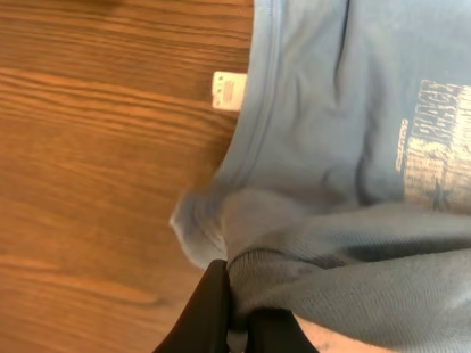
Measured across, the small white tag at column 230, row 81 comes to 0.9 in.
